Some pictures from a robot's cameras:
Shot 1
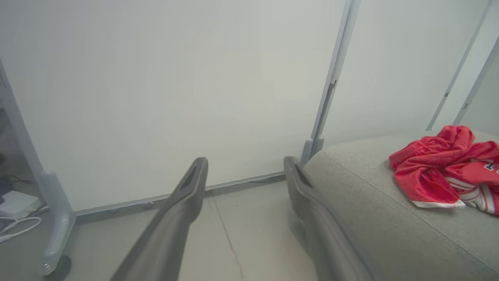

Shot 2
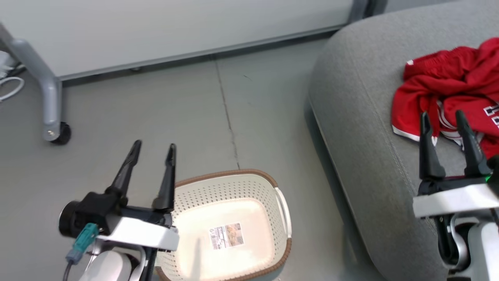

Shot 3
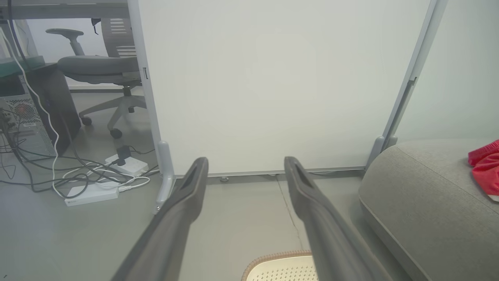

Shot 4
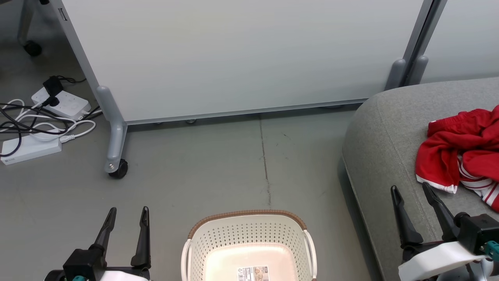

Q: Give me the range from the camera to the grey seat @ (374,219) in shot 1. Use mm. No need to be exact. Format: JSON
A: {"result_mm": 413}
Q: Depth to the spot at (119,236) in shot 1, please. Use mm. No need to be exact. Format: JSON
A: {"result_mm": 626}
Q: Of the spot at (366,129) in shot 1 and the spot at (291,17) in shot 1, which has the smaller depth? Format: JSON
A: {"result": "spot at (291,17) in shot 1"}
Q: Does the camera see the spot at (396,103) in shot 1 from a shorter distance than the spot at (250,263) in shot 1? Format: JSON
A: {"result": false}
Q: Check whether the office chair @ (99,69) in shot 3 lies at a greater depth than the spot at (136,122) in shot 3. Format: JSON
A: {"result": false}
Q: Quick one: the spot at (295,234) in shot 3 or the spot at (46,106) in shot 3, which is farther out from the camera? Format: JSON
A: {"result": "spot at (46,106) in shot 3"}
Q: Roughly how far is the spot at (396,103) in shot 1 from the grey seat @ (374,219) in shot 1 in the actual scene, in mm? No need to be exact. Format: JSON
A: {"result_mm": 953}
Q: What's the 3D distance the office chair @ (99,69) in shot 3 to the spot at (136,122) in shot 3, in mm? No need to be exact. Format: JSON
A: {"result_mm": 489}
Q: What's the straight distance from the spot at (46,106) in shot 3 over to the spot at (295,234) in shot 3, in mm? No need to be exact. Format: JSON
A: {"result_mm": 1415}
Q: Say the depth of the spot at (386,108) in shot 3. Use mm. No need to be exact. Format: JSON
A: {"result_mm": 809}
